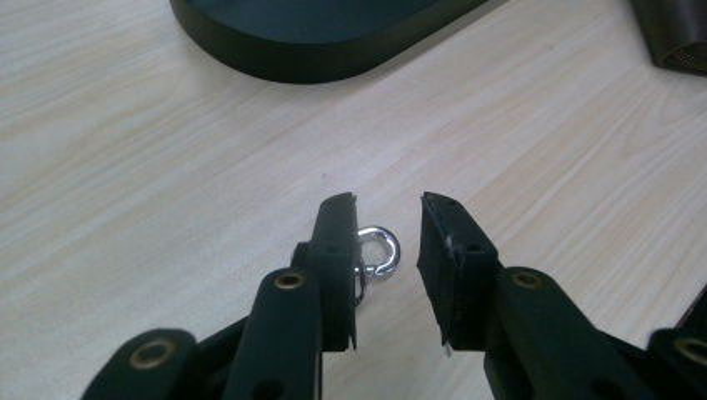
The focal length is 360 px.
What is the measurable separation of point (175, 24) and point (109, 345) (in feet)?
0.540

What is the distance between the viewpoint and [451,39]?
0.726 feet

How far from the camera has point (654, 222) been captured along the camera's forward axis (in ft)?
0.632

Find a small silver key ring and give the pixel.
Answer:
(381, 250)

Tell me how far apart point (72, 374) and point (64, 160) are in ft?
0.301

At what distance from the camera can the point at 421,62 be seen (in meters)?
0.211

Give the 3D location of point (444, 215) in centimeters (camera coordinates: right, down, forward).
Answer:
(2.3, 0.4, 9.0)

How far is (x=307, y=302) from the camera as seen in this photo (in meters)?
0.066

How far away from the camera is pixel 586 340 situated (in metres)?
0.057

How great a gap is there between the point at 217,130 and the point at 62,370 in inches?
4.54

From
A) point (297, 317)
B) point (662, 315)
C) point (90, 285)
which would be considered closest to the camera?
point (297, 317)

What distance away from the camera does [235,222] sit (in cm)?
16.3

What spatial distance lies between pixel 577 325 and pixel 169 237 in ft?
0.500

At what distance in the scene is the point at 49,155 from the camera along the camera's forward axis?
163mm

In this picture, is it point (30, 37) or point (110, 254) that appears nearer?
point (110, 254)

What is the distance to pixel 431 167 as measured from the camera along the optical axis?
0.187m

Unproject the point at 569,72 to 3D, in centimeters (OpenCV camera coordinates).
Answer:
(13.5, -8.0, 22.5)

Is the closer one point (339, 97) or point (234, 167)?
point (234, 167)
